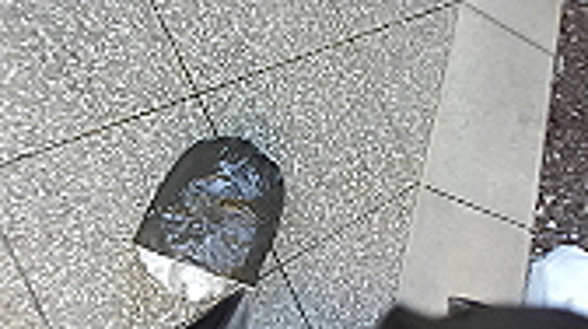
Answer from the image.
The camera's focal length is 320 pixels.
Q1. I'm about to grab the black trash bag at pixel x=208, y=225. How wide is it? Use inches. Return JSON.
A1. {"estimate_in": 11.4}

